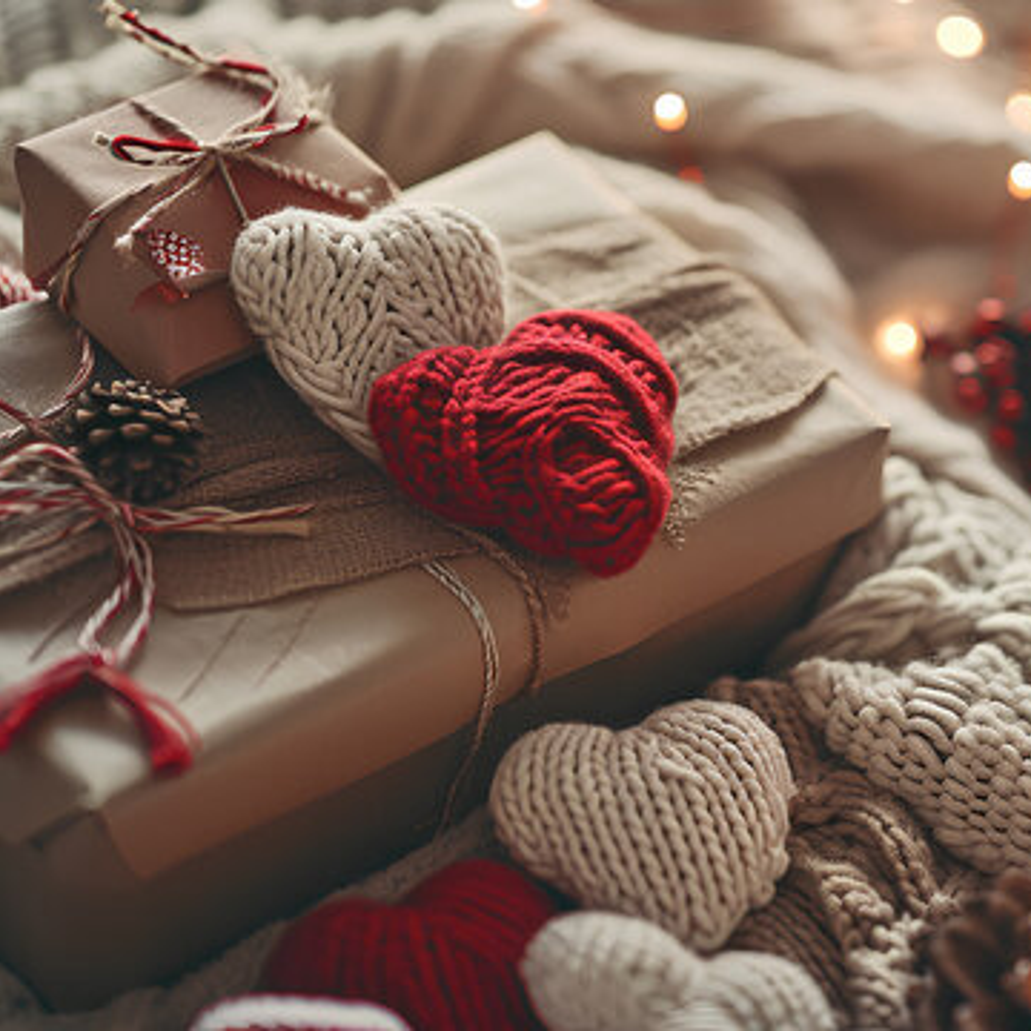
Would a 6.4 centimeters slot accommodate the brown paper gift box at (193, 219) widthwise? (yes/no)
No
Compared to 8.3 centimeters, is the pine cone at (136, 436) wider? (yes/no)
No
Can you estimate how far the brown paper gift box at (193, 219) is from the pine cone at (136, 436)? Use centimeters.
Approximately 6.8 centimeters
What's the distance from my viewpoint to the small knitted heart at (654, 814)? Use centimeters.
Approximately 53.6 centimeters
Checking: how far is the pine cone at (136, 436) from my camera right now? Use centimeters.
Approximately 52.6 centimeters
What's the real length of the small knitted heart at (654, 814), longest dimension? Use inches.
Approximately 3.1 inches
